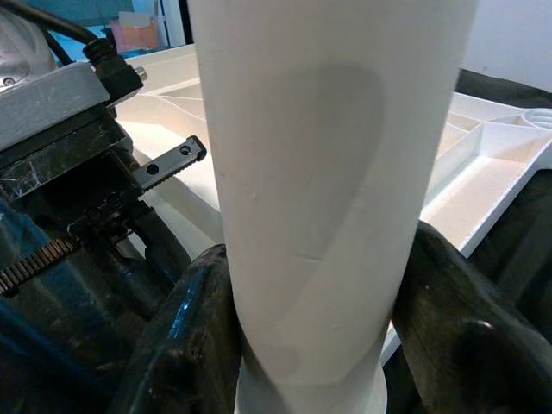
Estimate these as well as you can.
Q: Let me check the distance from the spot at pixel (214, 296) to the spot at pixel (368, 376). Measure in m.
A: 0.041
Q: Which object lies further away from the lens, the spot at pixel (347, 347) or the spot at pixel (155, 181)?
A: spot at pixel (155, 181)
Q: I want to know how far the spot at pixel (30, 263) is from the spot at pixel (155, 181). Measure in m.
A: 0.056
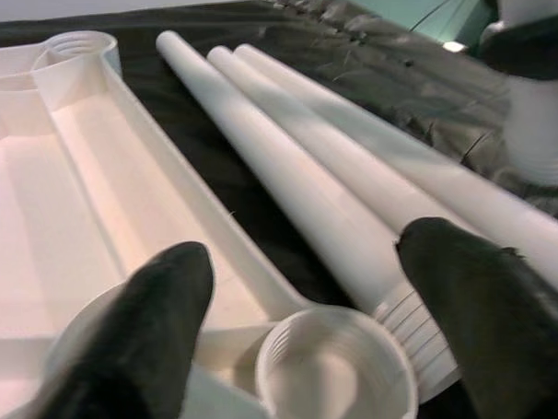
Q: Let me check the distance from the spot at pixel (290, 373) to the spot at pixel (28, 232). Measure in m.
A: 0.179
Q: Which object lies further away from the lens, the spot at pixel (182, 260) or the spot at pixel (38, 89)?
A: spot at pixel (38, 89)
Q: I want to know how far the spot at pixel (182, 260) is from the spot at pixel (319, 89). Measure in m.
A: 0.320
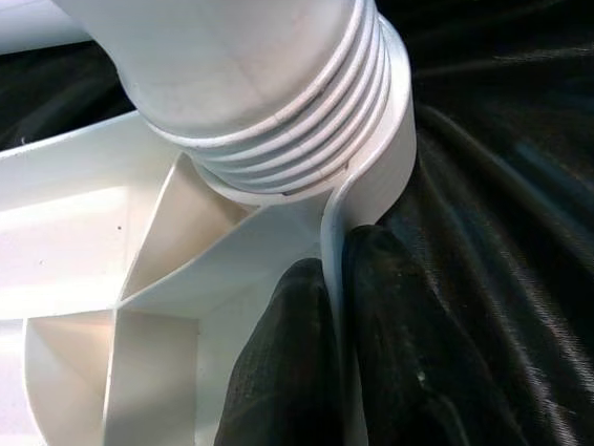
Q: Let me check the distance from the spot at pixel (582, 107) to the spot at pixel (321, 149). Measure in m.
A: 0.085
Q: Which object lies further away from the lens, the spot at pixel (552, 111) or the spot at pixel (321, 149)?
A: spot at pixel (552, 111)
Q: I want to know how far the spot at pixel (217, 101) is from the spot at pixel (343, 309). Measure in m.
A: 0.043
